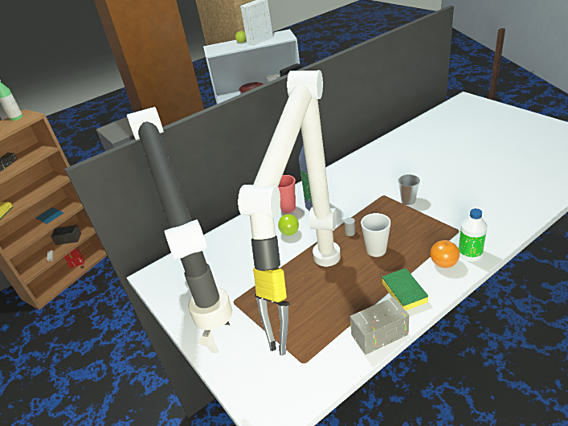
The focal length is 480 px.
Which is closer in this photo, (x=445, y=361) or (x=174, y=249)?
(x=174, y=249)

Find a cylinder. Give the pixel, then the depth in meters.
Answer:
(349, 227), 1.421 meters

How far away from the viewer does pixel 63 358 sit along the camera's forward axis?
94.64 inches

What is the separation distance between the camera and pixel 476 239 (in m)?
1.247

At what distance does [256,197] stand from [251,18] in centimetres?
218.4

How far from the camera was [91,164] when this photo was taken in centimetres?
132.0

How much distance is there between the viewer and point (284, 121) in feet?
3.183

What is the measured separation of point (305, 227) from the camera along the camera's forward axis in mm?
1507

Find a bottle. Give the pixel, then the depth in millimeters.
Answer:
(472,236), 1245 millimeters

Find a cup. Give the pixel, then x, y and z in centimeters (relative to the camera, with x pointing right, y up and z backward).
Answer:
[376,238], at (25.3, -6.9, -130.4)

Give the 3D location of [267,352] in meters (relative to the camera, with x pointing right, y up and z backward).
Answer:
(-0.039, -0.338, -1.150)

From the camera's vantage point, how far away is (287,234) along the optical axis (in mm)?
1458

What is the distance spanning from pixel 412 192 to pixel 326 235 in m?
0.366

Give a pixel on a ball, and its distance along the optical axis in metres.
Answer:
(288, 225), 1.442 metres

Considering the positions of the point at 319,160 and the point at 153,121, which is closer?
the point at 153,121

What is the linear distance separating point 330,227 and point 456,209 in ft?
1.536

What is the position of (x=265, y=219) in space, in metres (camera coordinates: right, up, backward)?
(-0.035, -0.013, -0.900)

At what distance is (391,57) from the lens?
6.139ft

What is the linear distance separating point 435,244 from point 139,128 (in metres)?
0.806

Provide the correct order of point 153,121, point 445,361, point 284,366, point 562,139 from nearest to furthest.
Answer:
1. point 153,121
2. point 284,366
3. point 562,139
4. point 445,361

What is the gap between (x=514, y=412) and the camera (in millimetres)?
1871
